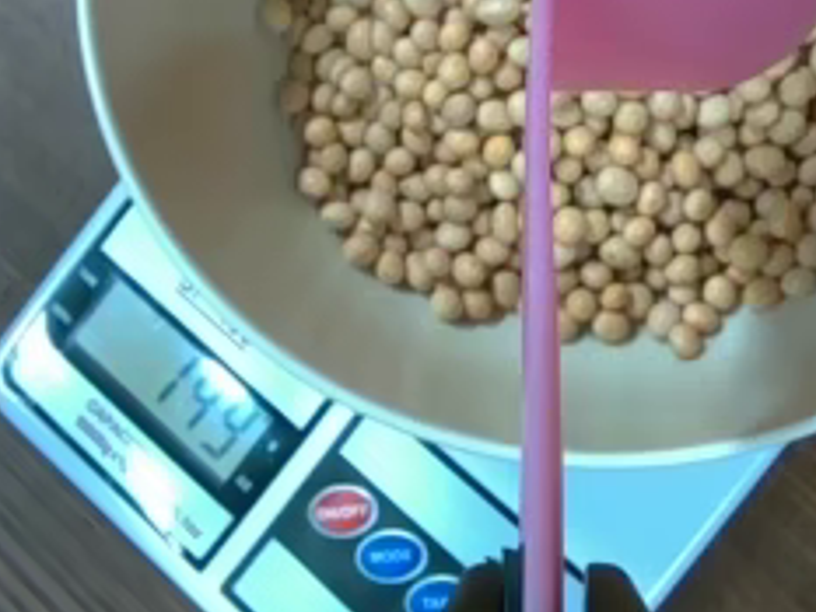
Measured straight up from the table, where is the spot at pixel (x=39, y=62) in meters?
0.000
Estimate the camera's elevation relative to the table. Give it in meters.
0.262
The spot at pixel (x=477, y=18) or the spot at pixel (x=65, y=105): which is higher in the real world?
spot at pixel (x=477, y=18)
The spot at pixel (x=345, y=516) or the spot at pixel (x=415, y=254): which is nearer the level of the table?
spot at pixel (x=345, y=516)
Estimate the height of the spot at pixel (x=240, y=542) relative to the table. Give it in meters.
0.016
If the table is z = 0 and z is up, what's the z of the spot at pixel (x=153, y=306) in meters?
0.019
